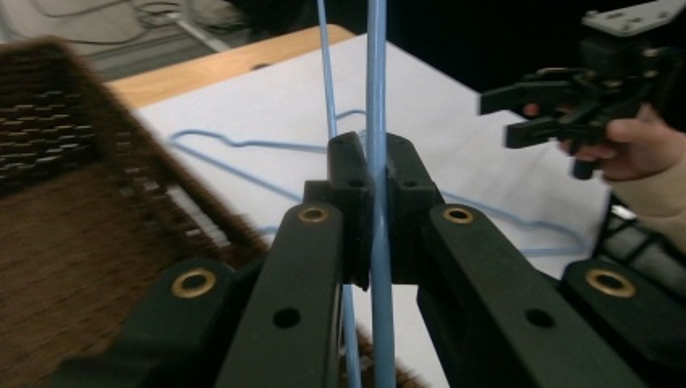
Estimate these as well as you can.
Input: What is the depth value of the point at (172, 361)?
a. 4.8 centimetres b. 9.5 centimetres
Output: a
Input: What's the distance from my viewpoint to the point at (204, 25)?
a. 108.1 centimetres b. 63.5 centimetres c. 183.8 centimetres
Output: c
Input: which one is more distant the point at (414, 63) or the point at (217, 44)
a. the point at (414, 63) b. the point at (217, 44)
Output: b
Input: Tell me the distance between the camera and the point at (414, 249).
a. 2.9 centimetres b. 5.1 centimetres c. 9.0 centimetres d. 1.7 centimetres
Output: c
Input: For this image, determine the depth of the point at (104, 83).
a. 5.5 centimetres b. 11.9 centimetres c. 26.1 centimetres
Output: c
